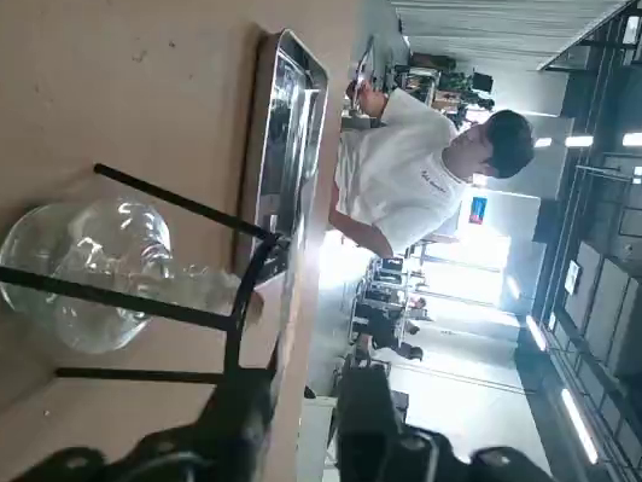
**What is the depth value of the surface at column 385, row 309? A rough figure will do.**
around 609 centimeters

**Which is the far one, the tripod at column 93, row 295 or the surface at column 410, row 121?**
the surface at column 410, row 121

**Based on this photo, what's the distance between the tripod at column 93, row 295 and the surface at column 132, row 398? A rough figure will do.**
around 20 centimeters

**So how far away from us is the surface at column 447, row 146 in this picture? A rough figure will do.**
around 152 centimeters

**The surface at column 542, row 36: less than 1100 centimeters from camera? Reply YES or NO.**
YES

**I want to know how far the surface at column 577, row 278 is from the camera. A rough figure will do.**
around 539 centimeters

